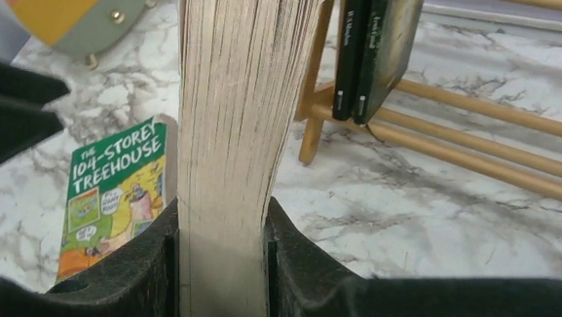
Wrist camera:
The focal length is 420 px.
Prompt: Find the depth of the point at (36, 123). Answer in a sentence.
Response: In this image, the depth of the point at (36, 123) is roughly 221 mm.

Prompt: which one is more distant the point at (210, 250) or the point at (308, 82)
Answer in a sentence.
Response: In terms of distance to the camera, between the point at (210, 250) and the point at (308, 82) the larger belongs to the point at (308, 82).

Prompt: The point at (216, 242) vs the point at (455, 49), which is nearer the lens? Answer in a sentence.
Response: The nearer to the camera, of the point at (216, 242) and the point at (455, 49), is the point at (216, 242).

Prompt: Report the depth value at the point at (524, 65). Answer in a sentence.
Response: The point at (524, 65) sits 544 mm from the camera.

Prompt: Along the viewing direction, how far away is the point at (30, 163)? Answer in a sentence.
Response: Measured from the camera, the point at (30, 163) is 625 mm away.

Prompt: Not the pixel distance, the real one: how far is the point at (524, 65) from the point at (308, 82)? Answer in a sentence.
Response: The point at (308, 82) lies at a distance from the point at (524, 65) of about 298 mm.

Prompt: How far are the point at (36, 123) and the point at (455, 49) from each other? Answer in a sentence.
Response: The 3D distance between the point at (36, 123) and the point at (455, 49) comes to 522 mm.

